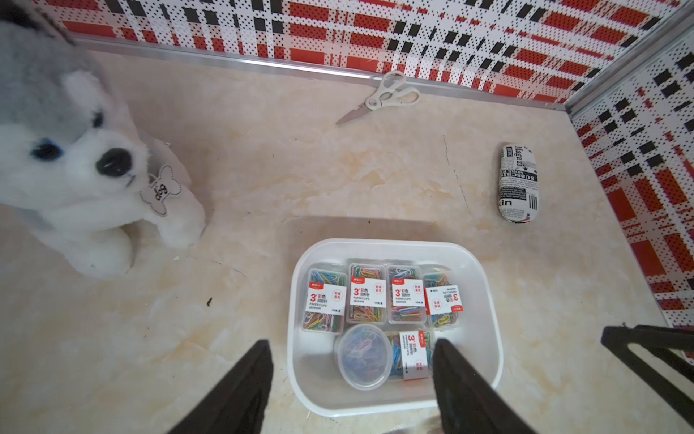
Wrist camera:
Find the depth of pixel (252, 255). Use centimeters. 33cm
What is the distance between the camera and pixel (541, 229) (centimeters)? 45cm
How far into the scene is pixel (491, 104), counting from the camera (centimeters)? 54cm
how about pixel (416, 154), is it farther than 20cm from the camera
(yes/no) yes
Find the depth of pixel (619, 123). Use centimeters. 56cm
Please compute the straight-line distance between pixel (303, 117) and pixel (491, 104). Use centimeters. 42cm
